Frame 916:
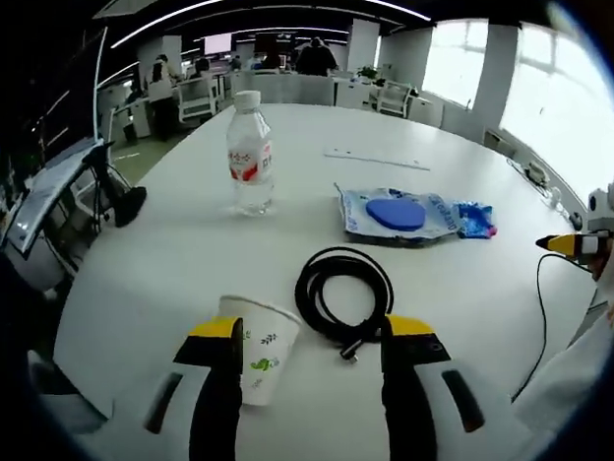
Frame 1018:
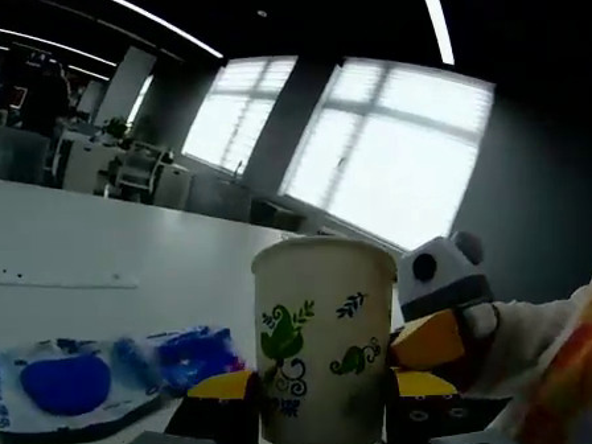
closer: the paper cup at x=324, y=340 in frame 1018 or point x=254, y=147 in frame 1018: The paper cup at x=324, y=340 in frame 1018
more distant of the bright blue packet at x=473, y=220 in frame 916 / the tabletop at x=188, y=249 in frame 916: The bright blue packet
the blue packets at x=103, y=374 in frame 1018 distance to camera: 0.21 metres
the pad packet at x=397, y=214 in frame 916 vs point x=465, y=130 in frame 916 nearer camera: The pad packet at x=397, y=214 in frame 916
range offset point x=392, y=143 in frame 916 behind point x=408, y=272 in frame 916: 0.33 metres
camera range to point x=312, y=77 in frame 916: 0.87 metres
